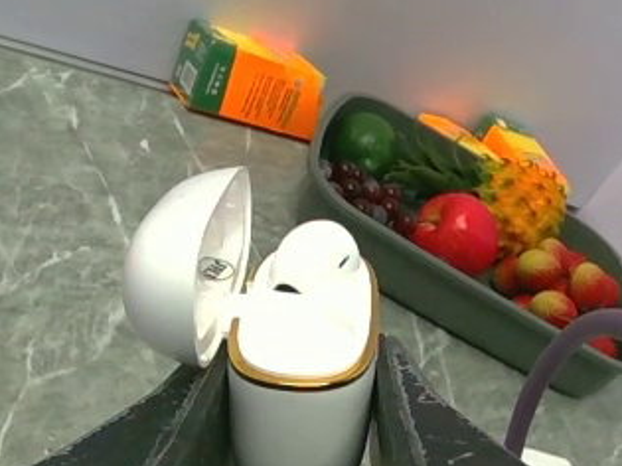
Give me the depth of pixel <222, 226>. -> Approximately 14.0 cm.
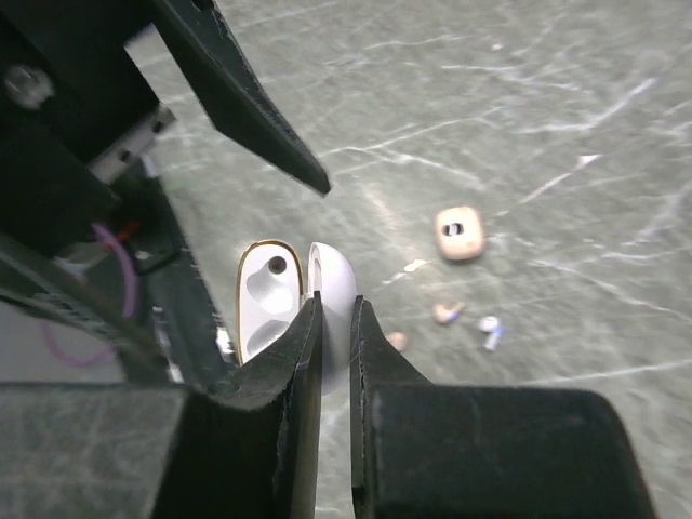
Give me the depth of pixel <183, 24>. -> Approximately 14.6 cm.
